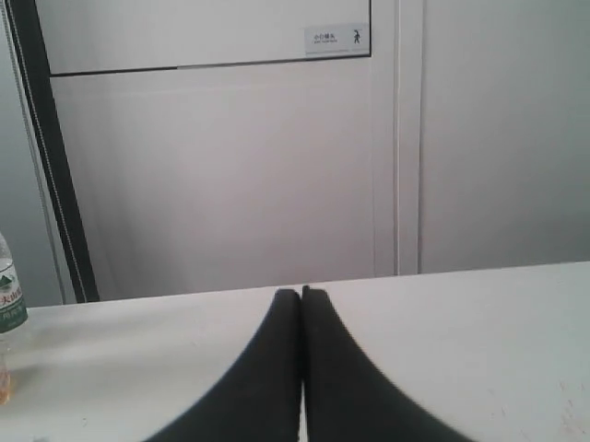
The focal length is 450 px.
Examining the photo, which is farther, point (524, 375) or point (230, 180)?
point (230, 180)

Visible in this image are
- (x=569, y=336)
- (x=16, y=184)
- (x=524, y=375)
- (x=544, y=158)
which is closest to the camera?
(x=524, y=375)

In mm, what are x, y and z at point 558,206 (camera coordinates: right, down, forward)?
(636, 15, 1103)

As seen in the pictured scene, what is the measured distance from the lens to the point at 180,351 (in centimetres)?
63.8

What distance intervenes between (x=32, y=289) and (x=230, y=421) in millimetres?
1143

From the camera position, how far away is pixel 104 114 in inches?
40.25

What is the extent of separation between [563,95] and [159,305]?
96.6 cm

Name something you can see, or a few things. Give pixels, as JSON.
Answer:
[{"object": "plastic bottle", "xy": [7, 318]}]

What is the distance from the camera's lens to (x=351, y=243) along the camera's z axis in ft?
3.665

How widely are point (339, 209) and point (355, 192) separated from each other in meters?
0.055

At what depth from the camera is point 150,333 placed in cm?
69.0

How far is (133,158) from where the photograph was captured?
1.050m

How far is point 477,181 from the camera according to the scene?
107.7 centimetres

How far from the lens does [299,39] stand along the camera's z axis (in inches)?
38.84

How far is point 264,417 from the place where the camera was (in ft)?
0.210

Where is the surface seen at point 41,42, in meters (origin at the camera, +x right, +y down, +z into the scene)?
(-0.536, -0.335, 0.975)

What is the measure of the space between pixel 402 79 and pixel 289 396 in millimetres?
1014

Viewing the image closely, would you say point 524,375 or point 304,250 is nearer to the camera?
point 524,375
